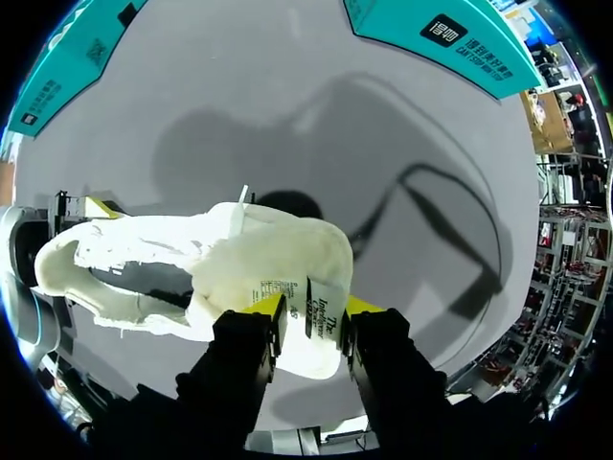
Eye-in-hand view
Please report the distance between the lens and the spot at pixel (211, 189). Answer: I'd say 17.4 centimeters.
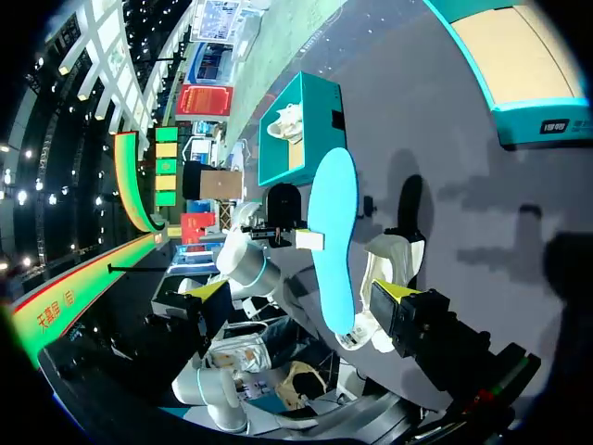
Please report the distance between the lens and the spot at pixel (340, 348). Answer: I'd say 54.6 centimeters.
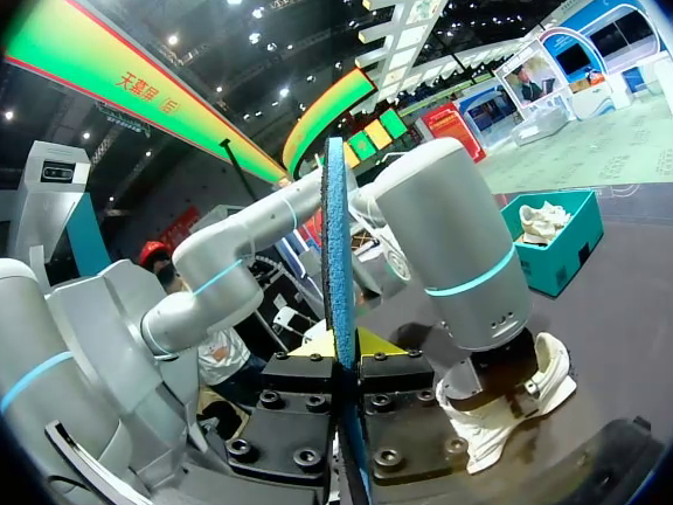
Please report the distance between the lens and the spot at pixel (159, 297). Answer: I'd say 50.0 centimeters.
